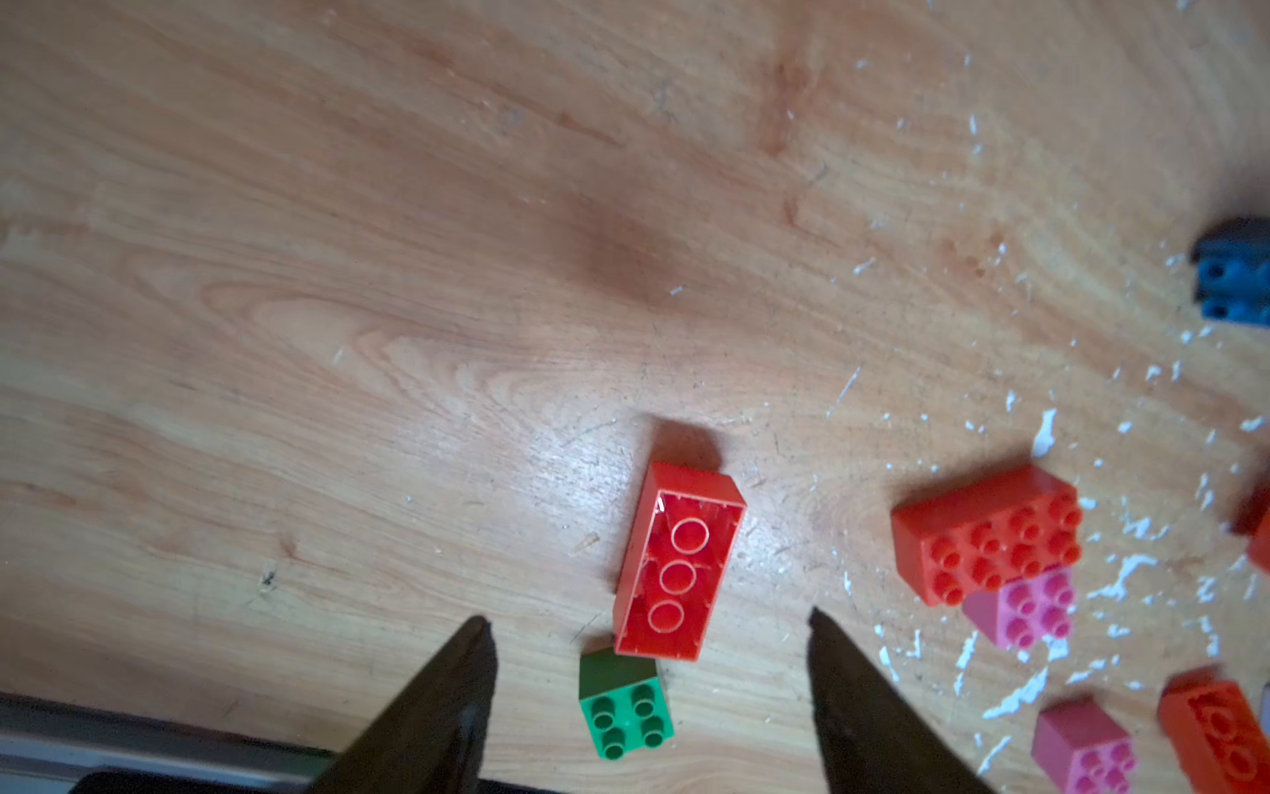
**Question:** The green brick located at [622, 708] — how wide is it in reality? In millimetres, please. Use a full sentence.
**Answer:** Side to side, the width of the green brick located at [622, 708] is about 32 mm.

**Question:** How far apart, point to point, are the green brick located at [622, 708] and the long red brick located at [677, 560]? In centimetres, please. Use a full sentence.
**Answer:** Going straight from the green brick located at [622, 708] to the long red brick located at [677, 560] covers 6.8 cm.

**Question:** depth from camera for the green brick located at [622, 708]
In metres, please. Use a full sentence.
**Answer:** The distance between the lens and the green brick located at [622, 708] is 0.173 m.

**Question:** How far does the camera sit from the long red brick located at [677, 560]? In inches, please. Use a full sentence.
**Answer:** The range from the camera to the long red brick located at [677, 560] is 6.0 in.

